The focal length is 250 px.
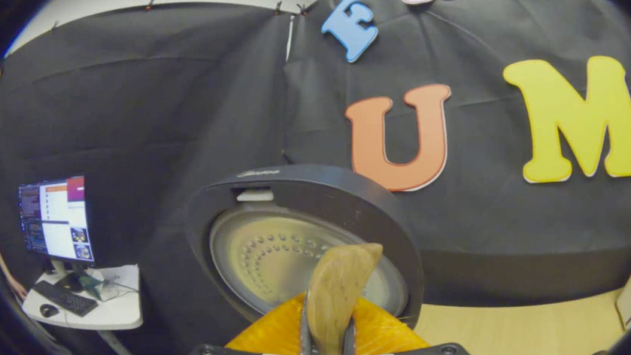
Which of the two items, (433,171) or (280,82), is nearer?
(433,171)

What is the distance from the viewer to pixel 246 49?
104.3 centimetres

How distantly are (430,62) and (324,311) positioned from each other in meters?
0.789

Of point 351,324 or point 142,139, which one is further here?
point 142,139

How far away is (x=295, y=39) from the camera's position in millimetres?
1135

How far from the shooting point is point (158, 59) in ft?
2.621

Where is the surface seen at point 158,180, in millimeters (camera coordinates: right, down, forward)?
(-556, -4, 750)

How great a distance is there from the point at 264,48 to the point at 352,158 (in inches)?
32.76

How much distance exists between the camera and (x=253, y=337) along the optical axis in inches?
2.92

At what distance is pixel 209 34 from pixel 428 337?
1.451 m

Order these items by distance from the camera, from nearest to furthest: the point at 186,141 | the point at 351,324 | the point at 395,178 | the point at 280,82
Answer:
the point at 351,324 → the point at 395,178 → the point at 186,141 → the point at 280,82

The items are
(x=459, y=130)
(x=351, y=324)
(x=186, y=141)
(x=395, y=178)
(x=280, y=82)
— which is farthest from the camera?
(x=280, y=82)

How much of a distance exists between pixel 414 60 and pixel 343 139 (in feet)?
1.316

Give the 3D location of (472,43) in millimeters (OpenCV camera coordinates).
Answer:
(433, -449, 497)

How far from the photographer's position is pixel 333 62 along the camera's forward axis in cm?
94.9

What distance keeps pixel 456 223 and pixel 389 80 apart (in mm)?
542

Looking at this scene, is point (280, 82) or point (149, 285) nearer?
point (149, 285)

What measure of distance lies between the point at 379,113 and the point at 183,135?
0.694 m

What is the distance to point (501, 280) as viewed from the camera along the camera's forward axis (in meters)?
0.424

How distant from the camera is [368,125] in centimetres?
78.5

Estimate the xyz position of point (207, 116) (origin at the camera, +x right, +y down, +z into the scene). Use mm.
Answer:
(-420, -282, 886)

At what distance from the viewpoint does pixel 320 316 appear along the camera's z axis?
0.280 feet

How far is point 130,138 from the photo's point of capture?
777 mm
